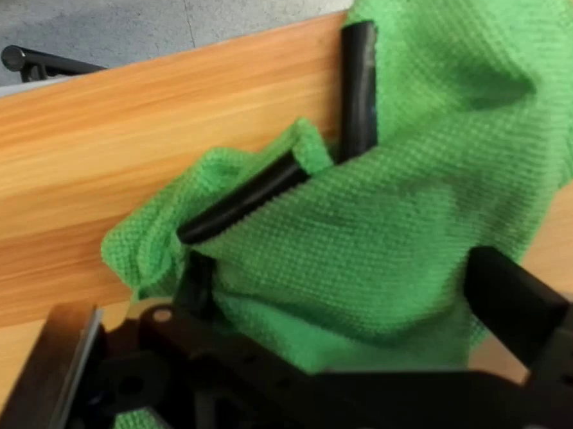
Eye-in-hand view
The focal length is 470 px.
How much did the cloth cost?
The photo doesn't show what the cloth cost, so I can't tell.
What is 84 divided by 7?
12
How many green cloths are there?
One
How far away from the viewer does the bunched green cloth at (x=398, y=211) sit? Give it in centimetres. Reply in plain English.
About 14.5 cm from the camera.
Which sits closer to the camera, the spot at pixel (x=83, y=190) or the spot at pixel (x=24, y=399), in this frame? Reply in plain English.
The spot at pixel (x=24, y=399), I think.
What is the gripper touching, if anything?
It appears to be touching the bunched green cloth.
